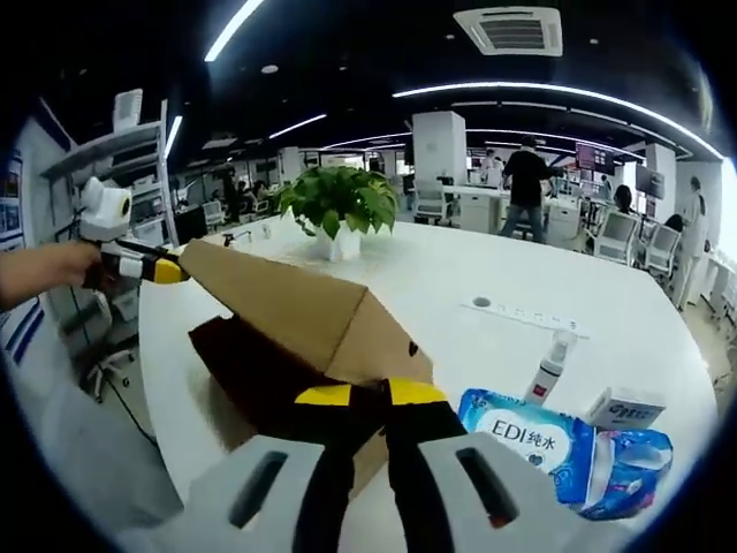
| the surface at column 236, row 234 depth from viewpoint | 4.3 ft. |
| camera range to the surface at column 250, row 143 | 17.5 ft. |
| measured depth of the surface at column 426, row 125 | 15.8 ft. |
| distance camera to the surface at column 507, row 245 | 2.6 ft. |
